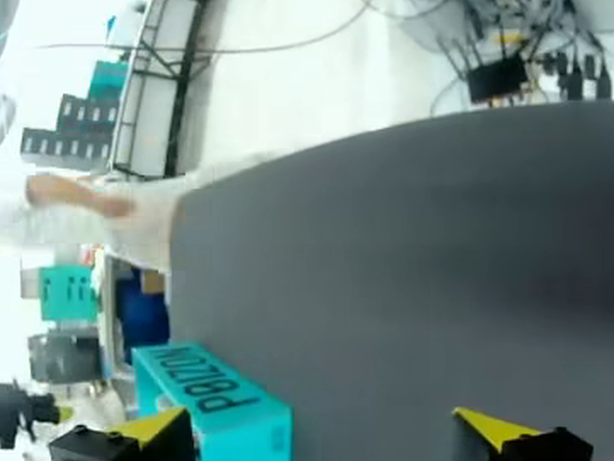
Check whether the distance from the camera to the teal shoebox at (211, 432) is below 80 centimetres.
yes
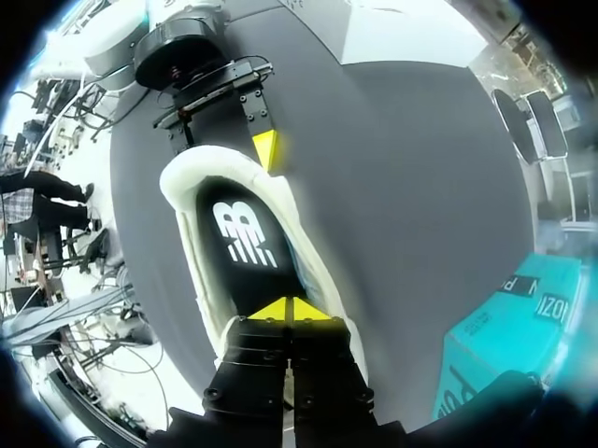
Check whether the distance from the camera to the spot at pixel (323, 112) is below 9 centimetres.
no
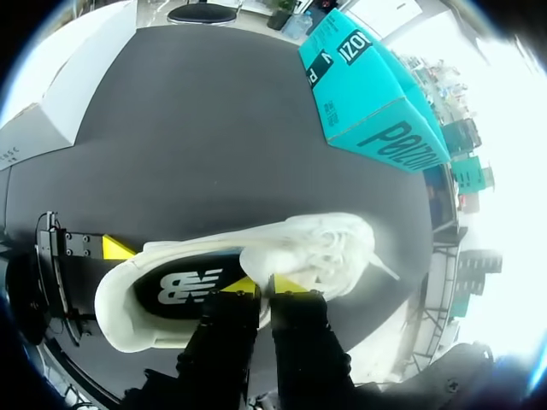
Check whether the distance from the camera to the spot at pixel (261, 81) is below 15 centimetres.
no
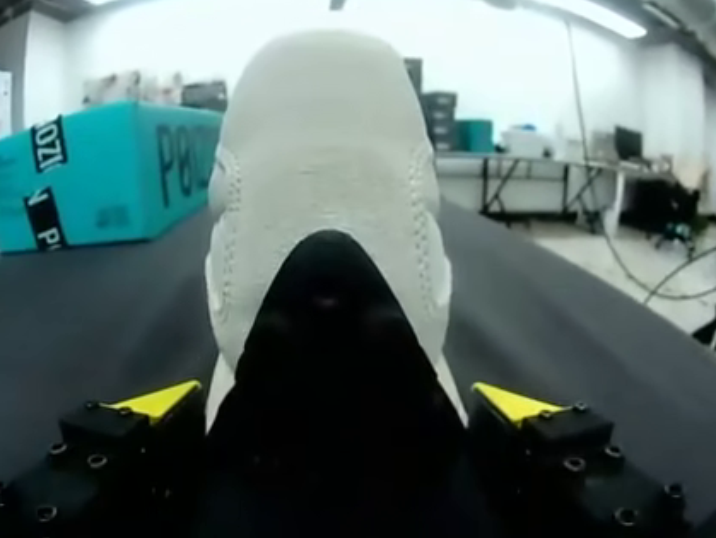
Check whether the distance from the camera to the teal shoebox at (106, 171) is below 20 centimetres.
no
